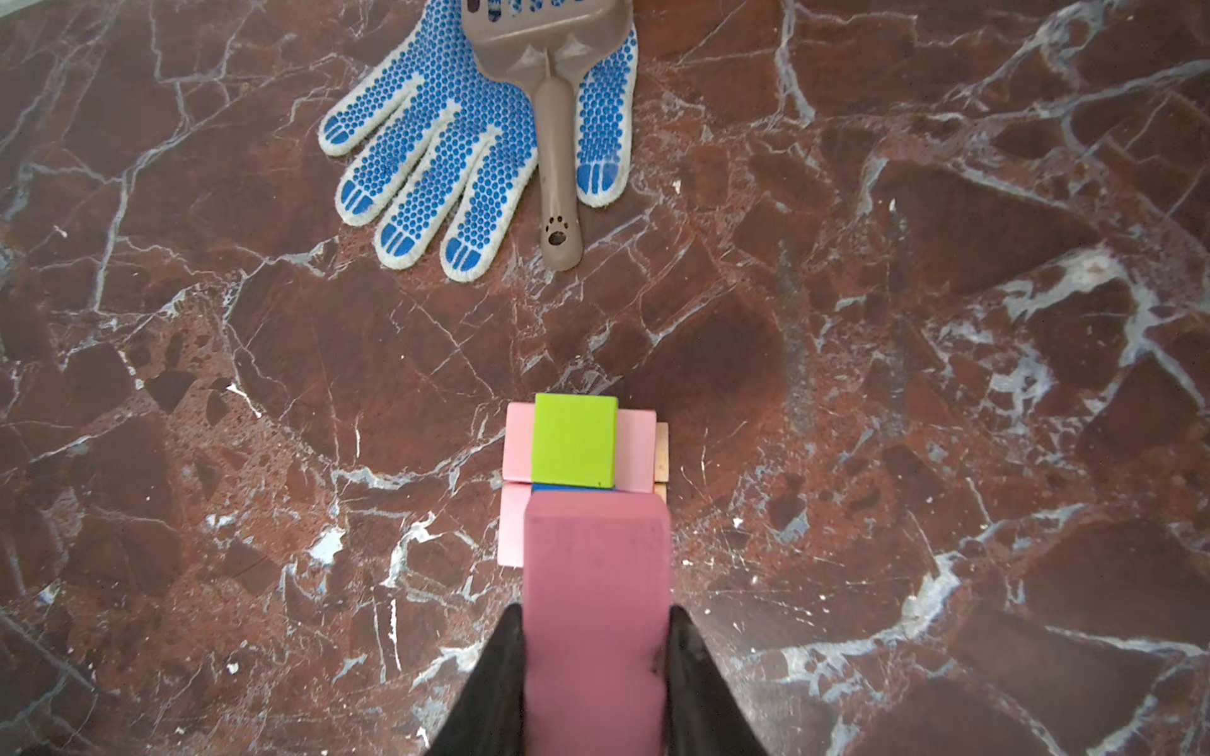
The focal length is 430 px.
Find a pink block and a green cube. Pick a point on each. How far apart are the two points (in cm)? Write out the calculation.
Pink block: at (599, 544), depth ≈ 8.3 cm
Green cube: at (573, 421), depth ≈ 15.5 cm
Difference in the image plane ≈ 1.8 cm
Depth difference = 15.5 - 8.3 = 7.2 cm
Straight-line distance = √(difference in the image plane² + depth difference²) = √(1.8² + 7.2²) = 7.4 cm
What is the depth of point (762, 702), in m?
0.192
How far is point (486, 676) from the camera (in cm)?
7.2
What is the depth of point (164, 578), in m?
0.234
